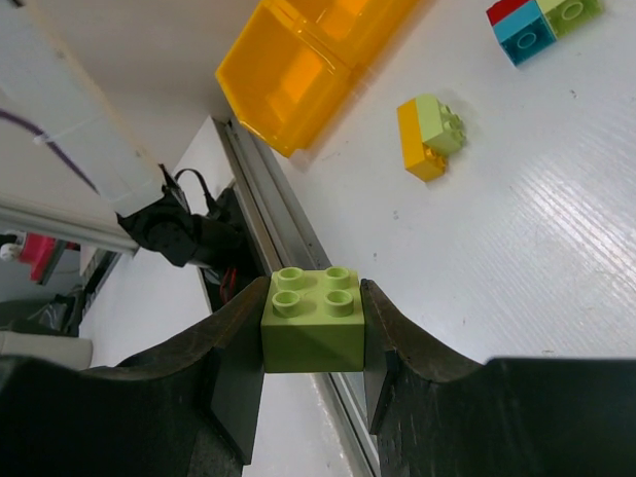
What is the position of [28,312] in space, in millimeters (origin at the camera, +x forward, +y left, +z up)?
(2456, 1738, -442)

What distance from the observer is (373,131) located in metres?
0.41

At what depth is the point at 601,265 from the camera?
23.5 cm

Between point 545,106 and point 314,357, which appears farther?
point 545,106

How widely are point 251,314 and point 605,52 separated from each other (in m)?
0.30

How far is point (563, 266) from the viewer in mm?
250

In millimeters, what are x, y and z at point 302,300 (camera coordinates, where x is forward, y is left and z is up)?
(131, 5, -20)

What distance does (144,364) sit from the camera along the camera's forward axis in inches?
2.85

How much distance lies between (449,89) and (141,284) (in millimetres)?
624

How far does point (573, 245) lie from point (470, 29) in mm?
220

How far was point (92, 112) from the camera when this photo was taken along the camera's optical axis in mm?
343

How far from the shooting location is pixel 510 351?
26.0cm

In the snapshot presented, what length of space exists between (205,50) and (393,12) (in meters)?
0.35

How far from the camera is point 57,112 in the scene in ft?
1.09

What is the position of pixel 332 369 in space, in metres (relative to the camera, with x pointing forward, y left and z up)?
(0.125, -0.005, -0.041)

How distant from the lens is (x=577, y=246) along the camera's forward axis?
0.25 metres

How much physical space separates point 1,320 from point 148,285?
2279mm

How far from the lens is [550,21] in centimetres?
27.8

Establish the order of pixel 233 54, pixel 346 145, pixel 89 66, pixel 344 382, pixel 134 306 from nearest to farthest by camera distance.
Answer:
pixel 344 382
pixel 346 145
pixel 233 54
pixel 89 66
pixel 134 306

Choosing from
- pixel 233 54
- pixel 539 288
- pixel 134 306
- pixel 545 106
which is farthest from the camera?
pixel 134 306

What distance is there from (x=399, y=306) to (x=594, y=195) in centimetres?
16.0

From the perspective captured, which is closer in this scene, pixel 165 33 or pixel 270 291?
pixel 270 291

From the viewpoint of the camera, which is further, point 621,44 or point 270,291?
point 621,44
